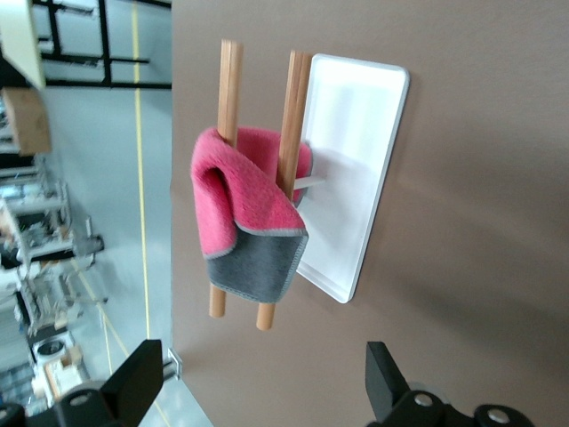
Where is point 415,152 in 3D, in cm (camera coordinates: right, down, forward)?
(10.7, -5.4, 28.6)

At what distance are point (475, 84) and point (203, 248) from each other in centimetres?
23.9

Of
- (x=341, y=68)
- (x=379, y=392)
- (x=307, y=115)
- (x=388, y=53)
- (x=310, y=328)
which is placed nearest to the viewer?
(x=379, y=392)

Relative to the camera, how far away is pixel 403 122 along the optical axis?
288 mm

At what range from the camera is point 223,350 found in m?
0.634

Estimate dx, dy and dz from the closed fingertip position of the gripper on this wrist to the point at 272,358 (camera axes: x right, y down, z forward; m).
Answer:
(-0.012, 0.151, 0.354)

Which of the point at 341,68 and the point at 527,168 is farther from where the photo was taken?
the point at 341,68

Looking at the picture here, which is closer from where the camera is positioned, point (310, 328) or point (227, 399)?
point (310, 328)

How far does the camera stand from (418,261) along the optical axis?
1.005ft

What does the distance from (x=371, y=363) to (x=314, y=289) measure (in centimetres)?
27.7

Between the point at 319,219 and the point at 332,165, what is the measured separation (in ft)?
0.205

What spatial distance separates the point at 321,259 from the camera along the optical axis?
392 mm

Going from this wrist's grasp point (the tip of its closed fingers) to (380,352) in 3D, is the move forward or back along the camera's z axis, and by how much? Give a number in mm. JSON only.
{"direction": "back", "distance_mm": 29}

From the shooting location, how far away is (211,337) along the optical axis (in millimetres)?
660

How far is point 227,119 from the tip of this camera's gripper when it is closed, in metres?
0.161

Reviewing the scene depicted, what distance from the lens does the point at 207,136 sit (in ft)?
0.848

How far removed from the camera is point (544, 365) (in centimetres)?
25.1

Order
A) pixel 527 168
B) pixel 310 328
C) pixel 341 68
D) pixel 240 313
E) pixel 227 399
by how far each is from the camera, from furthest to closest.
pixel 227 399 > pixel 240 313 > pixel 310 328 > pixel 341 68 > pixel 527 168

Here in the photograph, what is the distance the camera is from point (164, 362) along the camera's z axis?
0.855 m

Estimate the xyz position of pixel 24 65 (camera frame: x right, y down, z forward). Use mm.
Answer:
(-1173, -678, 1526)

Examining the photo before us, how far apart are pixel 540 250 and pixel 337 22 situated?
25.1cm

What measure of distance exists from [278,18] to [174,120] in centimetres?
28.0

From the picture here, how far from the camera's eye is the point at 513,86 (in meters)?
0.227

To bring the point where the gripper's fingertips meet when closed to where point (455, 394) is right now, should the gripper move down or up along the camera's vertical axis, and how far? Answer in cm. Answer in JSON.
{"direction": "down", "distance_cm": 9.7}

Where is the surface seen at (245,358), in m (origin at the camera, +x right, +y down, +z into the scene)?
(-0.070, 0.239, 0.580)

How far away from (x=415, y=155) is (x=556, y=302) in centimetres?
14.5

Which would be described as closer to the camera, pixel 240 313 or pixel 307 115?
pixel 307 115
